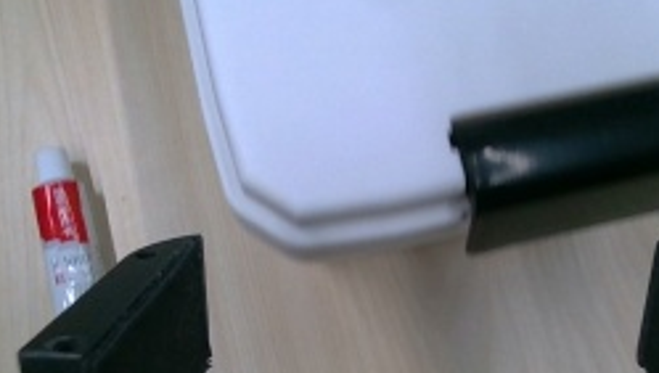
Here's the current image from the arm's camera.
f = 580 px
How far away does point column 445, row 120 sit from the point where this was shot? About 5.3 in
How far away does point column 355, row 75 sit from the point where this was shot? About 5.4 in
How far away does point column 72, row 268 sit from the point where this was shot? About 10.0 in
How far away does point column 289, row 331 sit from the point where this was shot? About 10.4 in
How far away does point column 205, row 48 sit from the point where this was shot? About 5.6 in
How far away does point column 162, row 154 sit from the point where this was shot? About 11.2 in
